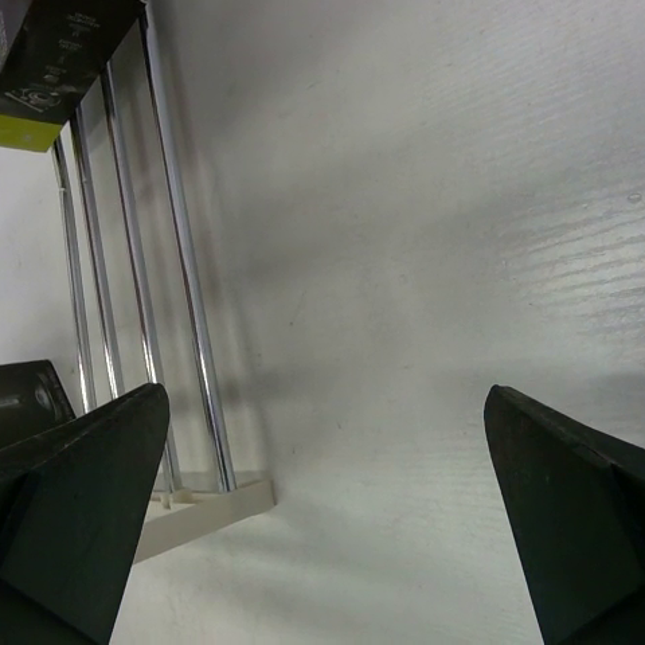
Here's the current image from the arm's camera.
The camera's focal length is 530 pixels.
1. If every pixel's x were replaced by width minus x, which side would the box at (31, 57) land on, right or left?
Right.
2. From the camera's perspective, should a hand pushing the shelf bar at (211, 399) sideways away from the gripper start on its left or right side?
Right.
